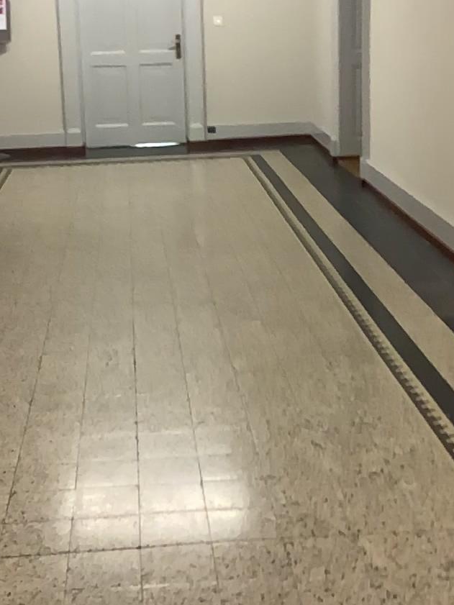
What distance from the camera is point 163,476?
12.2 ft

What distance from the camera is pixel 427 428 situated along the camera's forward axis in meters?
4.04

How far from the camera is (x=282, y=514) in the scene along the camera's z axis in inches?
136

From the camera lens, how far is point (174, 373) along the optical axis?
15.1 ft

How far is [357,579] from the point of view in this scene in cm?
308

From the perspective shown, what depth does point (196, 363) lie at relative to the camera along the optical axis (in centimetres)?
472
